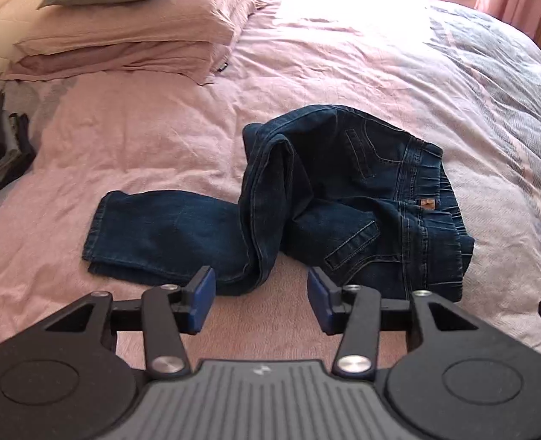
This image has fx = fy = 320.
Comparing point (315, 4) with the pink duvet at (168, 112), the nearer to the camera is the pink duvet at (168, 112).
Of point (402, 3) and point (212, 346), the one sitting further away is point (402, 3).
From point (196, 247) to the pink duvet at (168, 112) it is 12.9 inches.
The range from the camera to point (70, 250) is 16.9 inches.
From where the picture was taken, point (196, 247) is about 16.4 inches away.
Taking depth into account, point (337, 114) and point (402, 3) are 35.1 inches apart.
